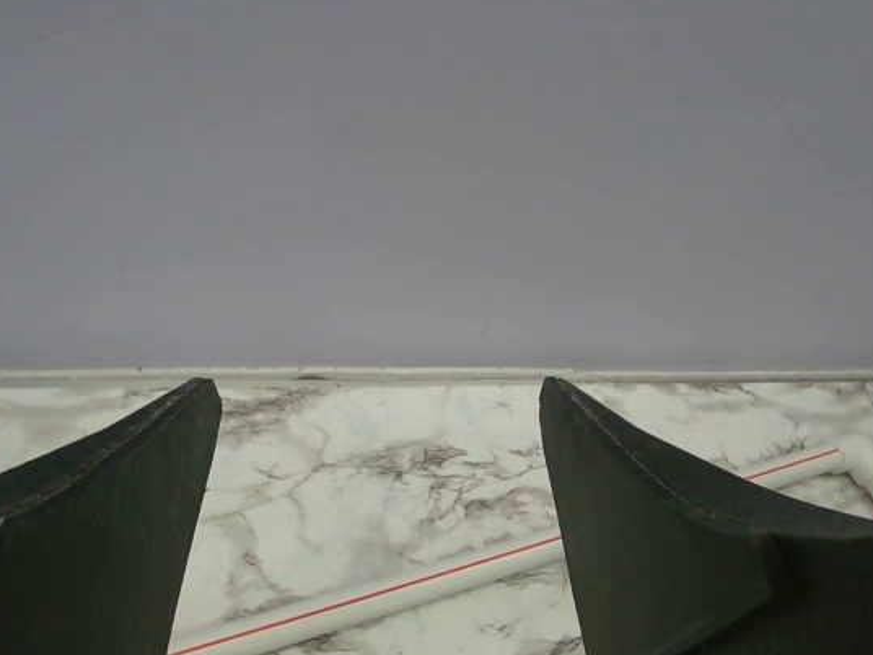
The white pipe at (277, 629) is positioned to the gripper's left.
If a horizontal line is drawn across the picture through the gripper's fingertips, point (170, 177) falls above it.
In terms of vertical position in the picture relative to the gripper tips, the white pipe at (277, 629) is further down.
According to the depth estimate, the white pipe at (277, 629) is 44.4 centimetres from the camera.
